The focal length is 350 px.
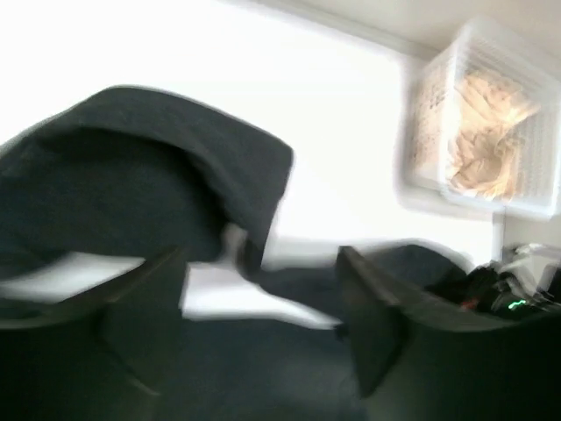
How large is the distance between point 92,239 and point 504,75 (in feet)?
2.31

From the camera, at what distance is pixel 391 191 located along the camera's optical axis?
557 mm

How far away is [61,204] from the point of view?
33.6cm

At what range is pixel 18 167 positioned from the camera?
1.043 feet

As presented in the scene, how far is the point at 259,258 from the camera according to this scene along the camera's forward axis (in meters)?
0.44

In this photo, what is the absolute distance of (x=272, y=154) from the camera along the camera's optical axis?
0.44 m

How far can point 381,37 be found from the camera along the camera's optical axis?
0.53m

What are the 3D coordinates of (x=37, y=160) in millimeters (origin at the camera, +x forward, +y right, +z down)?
(327, -227, -51)

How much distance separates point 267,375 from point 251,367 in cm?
3.0

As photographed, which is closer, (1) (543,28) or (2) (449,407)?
(2) (449,407)

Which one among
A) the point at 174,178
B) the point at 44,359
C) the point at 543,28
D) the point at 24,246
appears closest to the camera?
the point at 44,359

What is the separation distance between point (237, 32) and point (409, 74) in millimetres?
299

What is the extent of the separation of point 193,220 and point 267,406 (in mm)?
275

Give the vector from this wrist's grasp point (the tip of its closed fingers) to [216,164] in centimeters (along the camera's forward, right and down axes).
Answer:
(23.3, -5.9, -7.2)

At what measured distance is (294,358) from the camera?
1.563ft

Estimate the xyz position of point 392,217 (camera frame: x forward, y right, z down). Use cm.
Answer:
(56.2, 19.4, 0.5)

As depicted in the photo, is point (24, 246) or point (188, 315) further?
point (188, 315)

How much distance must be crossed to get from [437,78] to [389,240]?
0.26 meters

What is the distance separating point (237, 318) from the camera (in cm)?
44.6

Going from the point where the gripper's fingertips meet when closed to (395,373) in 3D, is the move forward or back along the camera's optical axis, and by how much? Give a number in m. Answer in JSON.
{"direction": "back", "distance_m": 0.068}

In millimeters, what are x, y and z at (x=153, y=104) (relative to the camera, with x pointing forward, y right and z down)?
(379, -133, -121)

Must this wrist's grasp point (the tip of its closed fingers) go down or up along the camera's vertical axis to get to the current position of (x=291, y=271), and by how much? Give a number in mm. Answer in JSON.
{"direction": "down", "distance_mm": 61}

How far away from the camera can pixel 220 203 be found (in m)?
0.41

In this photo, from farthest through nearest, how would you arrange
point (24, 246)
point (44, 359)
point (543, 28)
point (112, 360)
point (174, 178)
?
1. point (543, 28)
2. point (174, 178)
3. point (24, 246)
4. point (112, 360)
5. point (44, 359)

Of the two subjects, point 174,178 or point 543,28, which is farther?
point 543,28

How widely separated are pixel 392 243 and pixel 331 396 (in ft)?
0.84

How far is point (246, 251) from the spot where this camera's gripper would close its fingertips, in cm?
29.2
